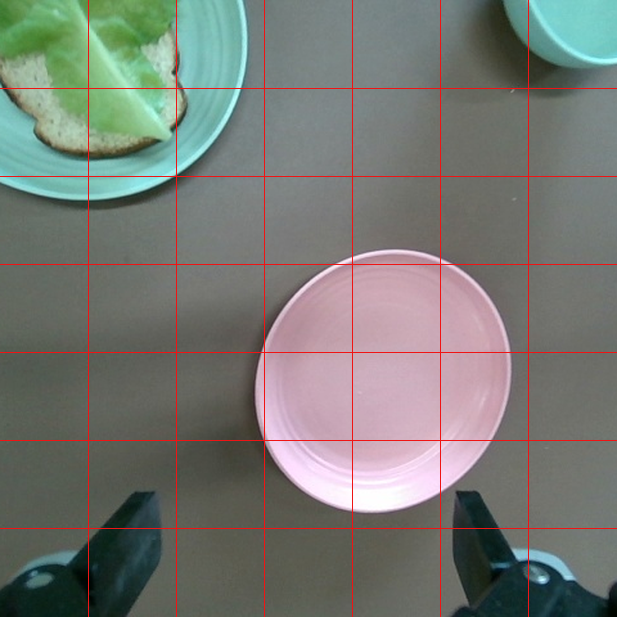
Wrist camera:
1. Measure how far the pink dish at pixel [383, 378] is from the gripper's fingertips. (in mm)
229
